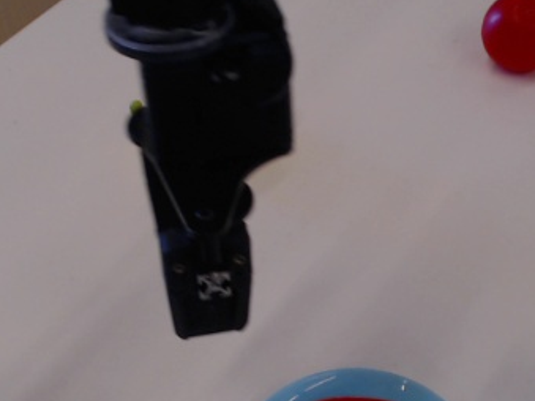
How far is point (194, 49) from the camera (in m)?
0.285
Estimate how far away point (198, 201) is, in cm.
30.3
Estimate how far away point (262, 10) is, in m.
0.305
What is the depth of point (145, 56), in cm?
28.4
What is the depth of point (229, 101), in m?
0.307
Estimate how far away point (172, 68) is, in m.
0.293
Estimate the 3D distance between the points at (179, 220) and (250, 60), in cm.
10.5
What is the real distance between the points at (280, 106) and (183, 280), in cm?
6.5
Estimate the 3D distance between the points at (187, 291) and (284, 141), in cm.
6.0
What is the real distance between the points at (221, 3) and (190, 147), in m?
0.047
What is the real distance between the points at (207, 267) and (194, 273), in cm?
1.0
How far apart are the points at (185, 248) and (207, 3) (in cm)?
7.6
